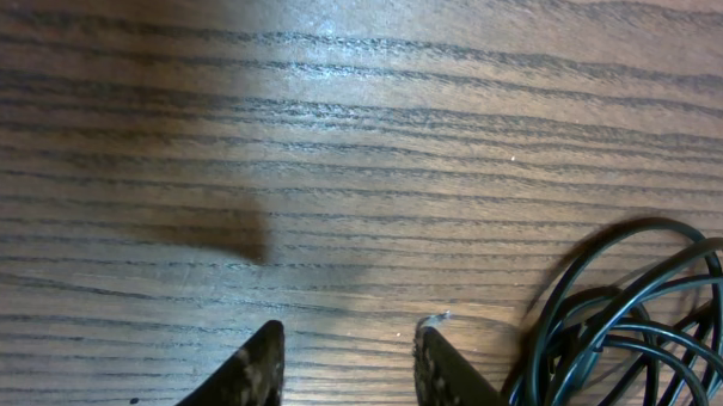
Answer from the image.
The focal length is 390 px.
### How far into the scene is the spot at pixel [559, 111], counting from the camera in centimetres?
12.2 centimeters

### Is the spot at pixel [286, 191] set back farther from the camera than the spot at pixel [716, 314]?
nope

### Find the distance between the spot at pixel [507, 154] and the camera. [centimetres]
12.2 centimeters

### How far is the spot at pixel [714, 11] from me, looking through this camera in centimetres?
12.7 centimeters

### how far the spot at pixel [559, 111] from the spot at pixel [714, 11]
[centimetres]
6.1 centimeters

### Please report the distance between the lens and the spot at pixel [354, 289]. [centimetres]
12.3 centimeters

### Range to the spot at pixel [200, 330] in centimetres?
11.1 centimeters

